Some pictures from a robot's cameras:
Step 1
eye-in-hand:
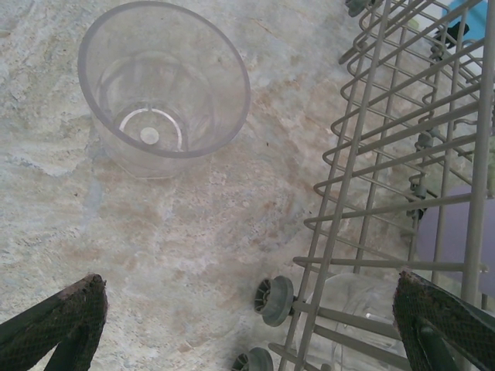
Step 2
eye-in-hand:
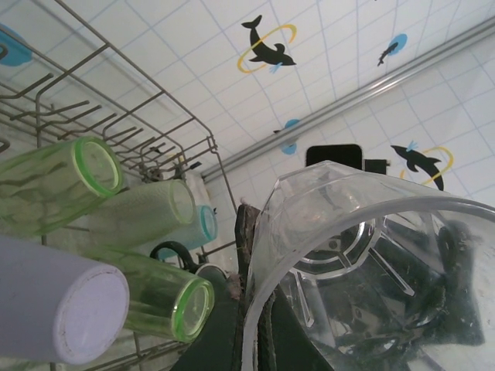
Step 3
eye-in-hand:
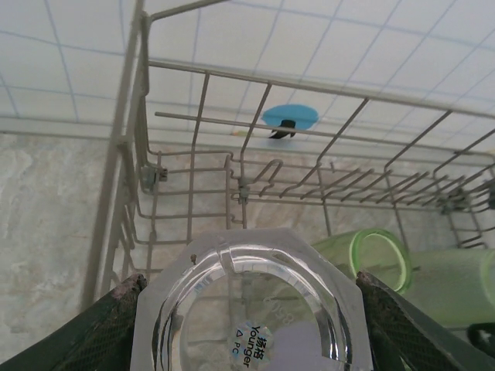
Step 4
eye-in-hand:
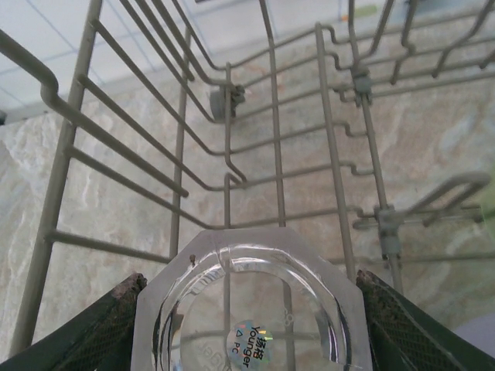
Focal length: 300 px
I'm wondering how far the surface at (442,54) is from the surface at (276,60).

Best guess: 142 mm.

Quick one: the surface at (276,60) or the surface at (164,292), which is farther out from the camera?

The surface at (276,60), it's more distant.

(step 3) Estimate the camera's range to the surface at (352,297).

It's 82 mm away.

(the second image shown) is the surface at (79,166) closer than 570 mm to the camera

Yes

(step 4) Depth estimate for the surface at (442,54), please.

Somewhere near 252 mm.

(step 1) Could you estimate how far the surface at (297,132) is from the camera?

The surface at (297,132) sits about 287 mm away.

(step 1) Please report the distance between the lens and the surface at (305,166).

283 mm from the camera.

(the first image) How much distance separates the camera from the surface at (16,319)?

Depth: 66 mm.

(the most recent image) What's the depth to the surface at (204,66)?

Roughly 333 mm.

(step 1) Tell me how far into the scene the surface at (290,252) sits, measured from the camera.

Around 258 mm.

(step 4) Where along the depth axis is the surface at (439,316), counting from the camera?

Depth: 189 mm.

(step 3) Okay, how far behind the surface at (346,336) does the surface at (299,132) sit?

400 mm more distance.

